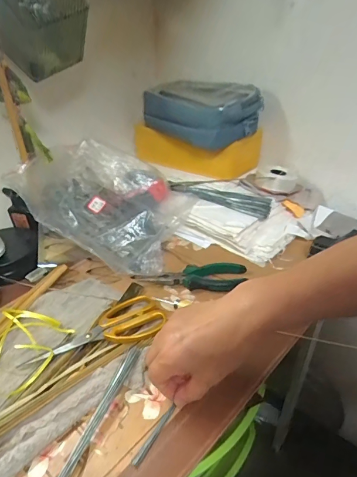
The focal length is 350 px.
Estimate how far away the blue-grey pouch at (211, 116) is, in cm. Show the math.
Edges: (143, 102), (263, 108)
Real span across the line of sight ≈ 22.0 cm
Span in the image = √((263 − 143)² + (108 − 102)²) = 120 px
Distance from the camera = focal length × real span / span in the image = 350 × 22.0 / 120 = 64.2 cm
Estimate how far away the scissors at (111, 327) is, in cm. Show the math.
Edges: (17, 367), (166, 317)
Real span across the line of sight ≈ 19.6 cm
Span in the image = √((166 − 17)² + (367 − 317)²) = 157 px
Distance from the camera = focal length × real span / span in the image = 350 × 19.6 / 157 = 43.7 cm
